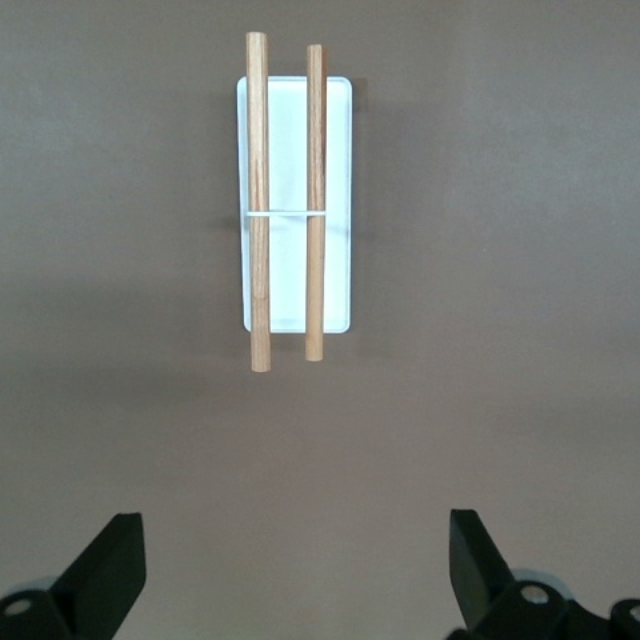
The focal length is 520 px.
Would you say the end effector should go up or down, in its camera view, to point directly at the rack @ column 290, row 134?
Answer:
Going by the hand-eye camera, the hand must shift toward the rack @ column 290, row 134 up.
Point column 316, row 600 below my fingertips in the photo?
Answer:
Yes.
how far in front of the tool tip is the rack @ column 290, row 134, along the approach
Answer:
The forward distance from the fingertips along the gripper's axis to the rack @ column 290, row 134 is 336 millimetres.
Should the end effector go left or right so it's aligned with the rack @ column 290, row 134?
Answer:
With the gripper as reference, the rack @ column 290, row 134 sits to the left.
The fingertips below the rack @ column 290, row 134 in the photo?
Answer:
Yes.
